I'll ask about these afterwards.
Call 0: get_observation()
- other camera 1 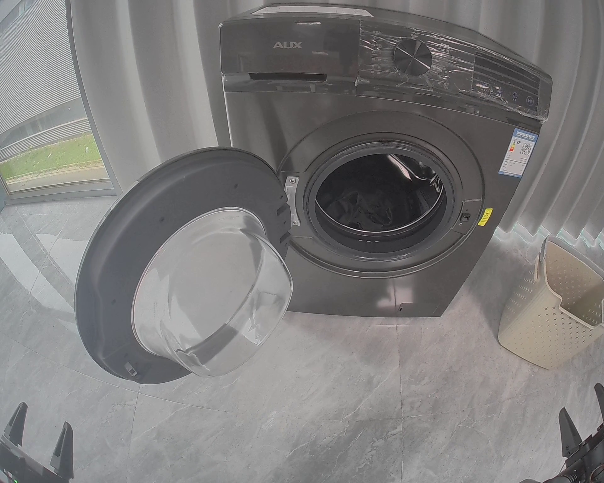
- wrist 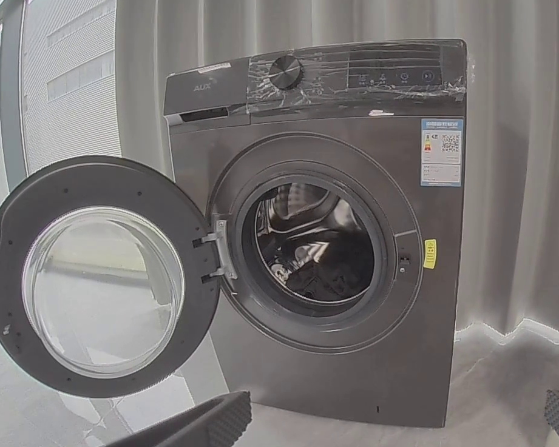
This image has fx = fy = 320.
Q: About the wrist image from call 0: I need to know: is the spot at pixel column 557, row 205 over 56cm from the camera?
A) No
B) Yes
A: B
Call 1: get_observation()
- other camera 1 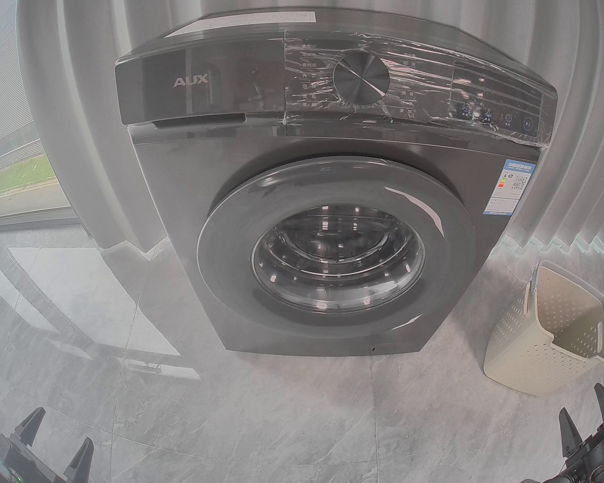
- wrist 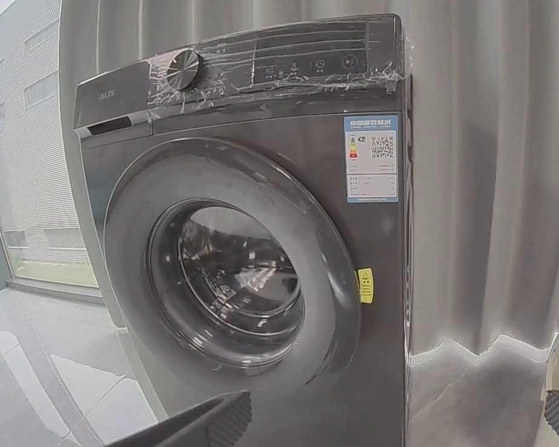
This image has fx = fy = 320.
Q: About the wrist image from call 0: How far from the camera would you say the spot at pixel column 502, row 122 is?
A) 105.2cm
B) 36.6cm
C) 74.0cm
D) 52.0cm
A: C
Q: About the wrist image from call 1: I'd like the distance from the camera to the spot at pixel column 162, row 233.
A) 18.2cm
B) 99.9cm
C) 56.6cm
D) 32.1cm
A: C
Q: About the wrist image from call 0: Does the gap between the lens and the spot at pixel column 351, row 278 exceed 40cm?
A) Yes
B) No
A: A
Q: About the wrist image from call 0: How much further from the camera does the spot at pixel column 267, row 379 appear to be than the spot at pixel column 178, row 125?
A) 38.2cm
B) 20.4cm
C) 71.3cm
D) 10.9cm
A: D
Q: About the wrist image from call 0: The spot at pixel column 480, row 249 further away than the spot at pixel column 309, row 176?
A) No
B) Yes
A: B
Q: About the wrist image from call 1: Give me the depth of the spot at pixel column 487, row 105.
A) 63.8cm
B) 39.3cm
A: A
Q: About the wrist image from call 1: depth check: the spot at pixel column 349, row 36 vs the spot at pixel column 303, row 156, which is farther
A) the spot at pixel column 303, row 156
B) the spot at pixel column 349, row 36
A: A
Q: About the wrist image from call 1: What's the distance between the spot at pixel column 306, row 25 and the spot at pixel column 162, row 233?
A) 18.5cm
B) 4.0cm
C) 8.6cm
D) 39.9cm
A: D
